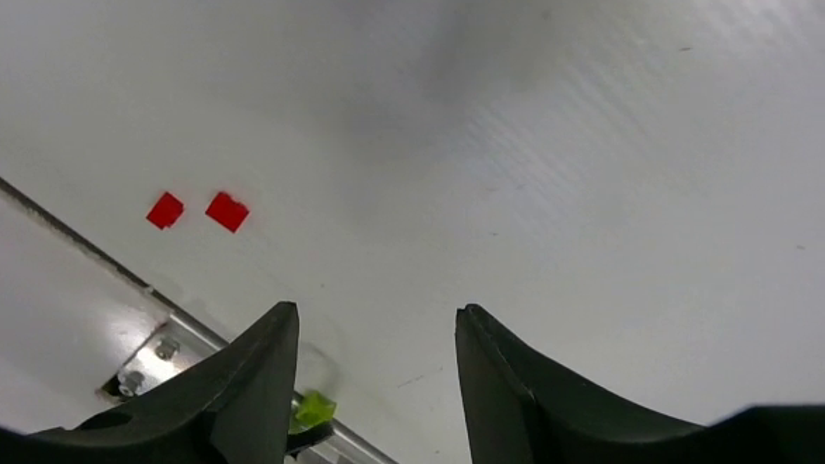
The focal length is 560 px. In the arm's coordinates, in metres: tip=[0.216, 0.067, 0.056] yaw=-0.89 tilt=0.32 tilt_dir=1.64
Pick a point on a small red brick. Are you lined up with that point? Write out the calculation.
Small red brick: pixel (224, 210)
Spot straight below the gripper: (430, 168)
Offset right in the picture ≈ -0.090 m
Offset up in the picture ≈ -0.033 m
Picture right, in the arm's axes = (cos(yaw), sin(yaw)) = (cos(-0.89), sin(-0.89)) = (0.629, -0.777)
Picture up, in the arm's axes = (-sin(yaw), cos(yaw)) = (0.777, 0.629)
Move = offset right × picture right + offset up × picture up = -0.090 × (0.629, -0.777) + (-0.033) × (0.777, 0.629) = (-0.082, 0.049) m
New position = tip + move = (0.216, 0.067) + (-0.082, 0.049) = (0.134, 0.116) m
Length of the move = √((-0.082)² + 0.049²) = 0.096 m
Lined up (within 0.02 m)? 0.096 ≥ 0.02, so no
